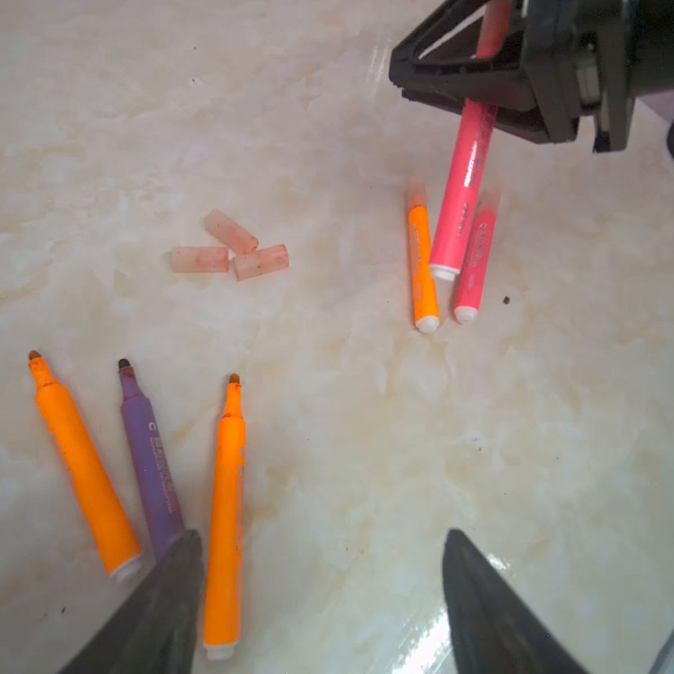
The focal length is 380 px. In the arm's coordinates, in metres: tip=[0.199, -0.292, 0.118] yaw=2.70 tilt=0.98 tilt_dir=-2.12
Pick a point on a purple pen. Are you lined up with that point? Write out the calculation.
Purple pen: at (150, 465)
Going straight down, the gripper lands at: (280, 556)
Offset right in the image: about -0.067 m
Offset up in the image: about 0.038 m
Image right, in the arm's axes = (cos(yaw), sin(yaw)) = (cos(2.70), sin(2.70)) = (-0.904, 0.427)
Image up, in the arm's axes = (-sin(yaw), cos(yaw)) = (-0.427, -0.904)
Move = offset right * image right + offset up * image up = -0.067 * (-0.904, 0.427) + 0.038 * (-0.427, -0.904) = (0.044, -0.063) m
Target = tip + move = (0.199, -0.292) + (0.044, -0.063) = (0.243, -0.355) m
Distance to move = sqrt(0.044^2 + (-0.063)^2) = 0.077 m
Lined up (within 0.02 m)? 0.077 >= 0.02, so no
